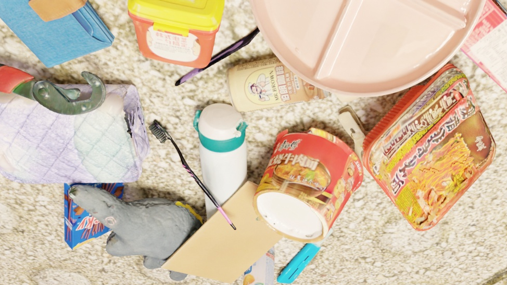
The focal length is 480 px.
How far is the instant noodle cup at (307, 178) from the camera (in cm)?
65.5
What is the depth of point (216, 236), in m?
0.748
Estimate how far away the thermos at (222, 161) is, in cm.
69.2
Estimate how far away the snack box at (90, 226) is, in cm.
73.4
